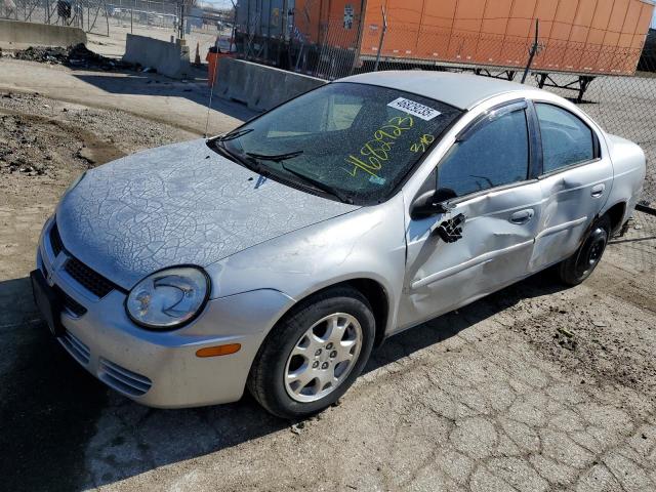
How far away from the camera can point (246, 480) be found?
2359 mm

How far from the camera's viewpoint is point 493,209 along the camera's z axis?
10.6 ft

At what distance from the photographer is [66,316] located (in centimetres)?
242

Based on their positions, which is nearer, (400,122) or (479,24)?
(400,122)

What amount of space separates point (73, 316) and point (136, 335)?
41 centimetres

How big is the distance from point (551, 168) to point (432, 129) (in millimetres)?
1149

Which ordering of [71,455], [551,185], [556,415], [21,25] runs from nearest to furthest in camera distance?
[71,455], [556,415], [551,185], [21,25]

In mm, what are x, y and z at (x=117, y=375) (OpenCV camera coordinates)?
(-919, 566, 2316)

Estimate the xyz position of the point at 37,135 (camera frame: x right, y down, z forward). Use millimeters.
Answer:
(-3796, -1439, 6938)

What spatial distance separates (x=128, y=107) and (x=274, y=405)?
9241 millimetres

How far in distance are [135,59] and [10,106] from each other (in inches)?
385

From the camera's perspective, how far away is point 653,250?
589 cm

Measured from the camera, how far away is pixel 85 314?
232 centimetres

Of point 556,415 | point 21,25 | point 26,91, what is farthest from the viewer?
point 21,25

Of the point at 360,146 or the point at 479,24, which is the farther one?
the point at 479,24

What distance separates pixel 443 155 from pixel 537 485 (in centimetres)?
175

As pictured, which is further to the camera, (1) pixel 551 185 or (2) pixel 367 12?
(2) pixel 367 12

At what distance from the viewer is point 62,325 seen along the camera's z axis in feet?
8.09

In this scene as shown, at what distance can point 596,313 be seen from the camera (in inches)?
171

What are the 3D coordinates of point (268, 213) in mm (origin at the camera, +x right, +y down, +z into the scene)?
(-297, -160, 2629)

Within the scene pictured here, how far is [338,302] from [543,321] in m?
2.27

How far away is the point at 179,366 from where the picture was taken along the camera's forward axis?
2.22 meters

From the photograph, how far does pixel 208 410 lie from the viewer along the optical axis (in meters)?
2.74
